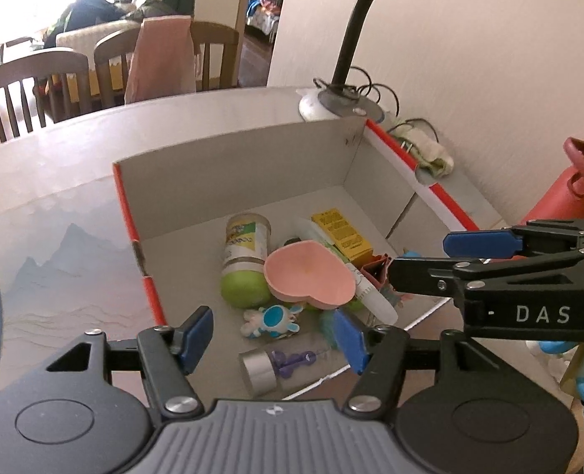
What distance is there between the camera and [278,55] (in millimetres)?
965

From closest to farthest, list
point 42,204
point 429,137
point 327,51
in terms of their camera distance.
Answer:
point 42,204, point 429,137, point 327,51

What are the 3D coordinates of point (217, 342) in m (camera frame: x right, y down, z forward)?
(-0.062, 0.089, 0.250)

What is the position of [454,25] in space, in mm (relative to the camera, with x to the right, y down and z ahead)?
(332, -418, 455)

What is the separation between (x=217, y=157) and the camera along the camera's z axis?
272 millimetres

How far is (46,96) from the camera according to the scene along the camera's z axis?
1423mm

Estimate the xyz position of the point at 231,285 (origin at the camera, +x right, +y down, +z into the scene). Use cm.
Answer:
(-4.9, 3.9, 25.0)

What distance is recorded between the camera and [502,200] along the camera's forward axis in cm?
51.6

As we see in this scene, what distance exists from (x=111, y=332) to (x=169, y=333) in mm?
185

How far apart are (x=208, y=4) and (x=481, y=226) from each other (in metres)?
1.896

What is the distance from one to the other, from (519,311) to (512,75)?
1.832ft

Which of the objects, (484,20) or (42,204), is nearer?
(42,204)

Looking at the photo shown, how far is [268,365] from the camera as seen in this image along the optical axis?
0.212 metres

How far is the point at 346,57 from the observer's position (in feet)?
1.567

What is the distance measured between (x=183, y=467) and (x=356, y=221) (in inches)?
13.91

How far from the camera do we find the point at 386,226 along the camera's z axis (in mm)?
357

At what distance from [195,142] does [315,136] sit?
0.429 feet

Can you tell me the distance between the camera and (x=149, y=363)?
0.245 feet

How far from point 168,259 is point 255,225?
0.092 m

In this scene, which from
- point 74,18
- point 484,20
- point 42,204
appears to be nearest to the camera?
point 42,204

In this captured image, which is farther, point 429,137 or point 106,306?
point 429,137

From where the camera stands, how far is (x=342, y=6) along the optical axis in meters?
0.665

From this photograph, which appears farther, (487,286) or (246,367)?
(246,367)
